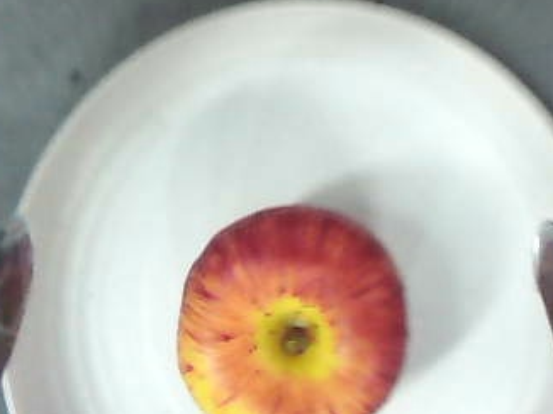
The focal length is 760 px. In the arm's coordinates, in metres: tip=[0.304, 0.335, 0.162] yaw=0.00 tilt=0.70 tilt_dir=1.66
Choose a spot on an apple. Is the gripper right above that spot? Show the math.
Apple: at (292, 324)
Where the gripper would land: (304, 281)
Gap right in the picture ~ -0.004 m
Gap up in the picture ~ -0.011 m
Picture right, in the arm's axes = (cos(yaw), sin(yaw)) = (cos(0.00), sin(0.00)) = (1.000, 0.000)
Picture up, in the arm's axes = (-sin(yaw), cos(yaw)) = (0.000, 1.000)
Move = gap right * picture right + gap up * picture up = -0.004 * (1.000, 0.000) + (-0.011) * (0.000, 1.000) = (-0.004, -0.011) m
Goal = tip + move = (0.304, 0.335) + (-0.004, -0.011) = (0.300, 0.324) m
Distance to move = sqrt((-0.004)**2 + (-0.011)**2) = 0.012 m
Lined up (within 0.02 m)? 0.012 < 0.02, so yes
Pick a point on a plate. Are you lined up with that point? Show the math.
Plate: at (309, 133)
Where the gripper would land: (304, 281)
Gap right in the picture ~ -0.001 m
Gap up in the picture ~ 0.058 m
Picture right, in the arm's axes = (cos(yaw), sin(yaw)) = (cos(0.00), sin(0.00)) = (1.000, 0.000)
Picture up, in the arm's axes = (-sin(yaw), cos(yaw)) = (0.000, 1.000)
Move = gap right * picture right + gap up * picture up = -0.001 * (1.000, 0.000) + 0.058 * (0.000, 1.000) = (-0.001, 0.058) m
Goal = tip + move = (0.304, 0.335) + (-0.001, 0.058) = (0.303, 0.393) m
Distance to move = sqrt((-0.001)**2 + 0.058**2) = 0.058 m
Lined up (within 0.02 m)? 0.058 >= 0.02, so no
